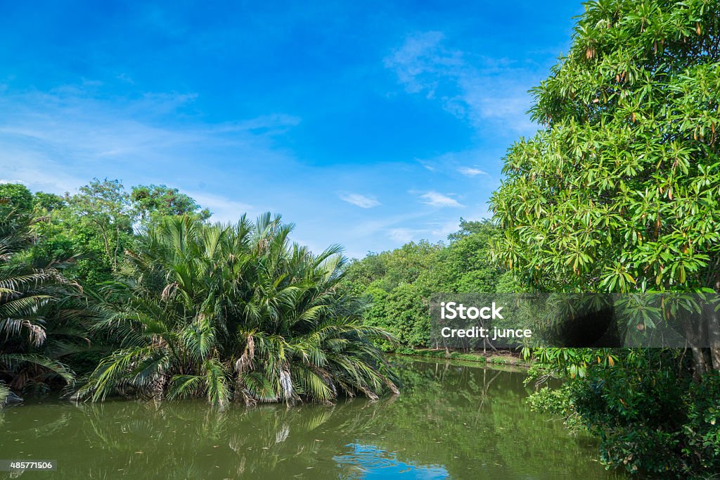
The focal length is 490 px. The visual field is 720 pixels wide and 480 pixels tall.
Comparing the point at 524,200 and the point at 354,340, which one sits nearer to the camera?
the point at 524,200

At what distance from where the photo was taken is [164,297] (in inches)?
436

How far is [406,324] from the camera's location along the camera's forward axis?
2766 cm

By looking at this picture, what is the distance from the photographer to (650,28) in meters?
5.33

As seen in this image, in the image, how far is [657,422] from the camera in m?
5.64

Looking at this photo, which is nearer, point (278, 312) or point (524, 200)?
point (524, 200)

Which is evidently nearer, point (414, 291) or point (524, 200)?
point (524, 200)

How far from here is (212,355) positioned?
37.6 feet

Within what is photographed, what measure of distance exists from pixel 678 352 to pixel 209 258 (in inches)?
374

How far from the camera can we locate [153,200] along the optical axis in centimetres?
3212

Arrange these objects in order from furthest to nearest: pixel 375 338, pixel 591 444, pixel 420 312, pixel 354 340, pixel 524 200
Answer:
pixel 420 312 → pixel 375 338 → pixel 354 340 → pixel 591 444 → pixel 524 200

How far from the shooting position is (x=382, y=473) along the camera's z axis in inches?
261

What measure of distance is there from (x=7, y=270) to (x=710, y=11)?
1255 centimetres

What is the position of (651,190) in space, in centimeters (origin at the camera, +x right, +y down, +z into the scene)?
(282, -48, 470)

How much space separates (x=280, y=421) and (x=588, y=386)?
6015 millimetres

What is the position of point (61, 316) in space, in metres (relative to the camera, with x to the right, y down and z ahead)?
(-7.22, 1.85, 11.74)

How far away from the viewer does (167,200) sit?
107 ft

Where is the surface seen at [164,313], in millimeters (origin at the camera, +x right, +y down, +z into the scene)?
(-4705, 1766, 11656)

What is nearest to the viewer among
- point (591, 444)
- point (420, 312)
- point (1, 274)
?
point (591, 444)

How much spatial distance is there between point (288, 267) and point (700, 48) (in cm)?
966

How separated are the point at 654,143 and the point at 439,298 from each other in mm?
21369

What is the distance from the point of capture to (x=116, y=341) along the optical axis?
12516 millimetres

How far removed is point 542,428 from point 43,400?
35.6 feet
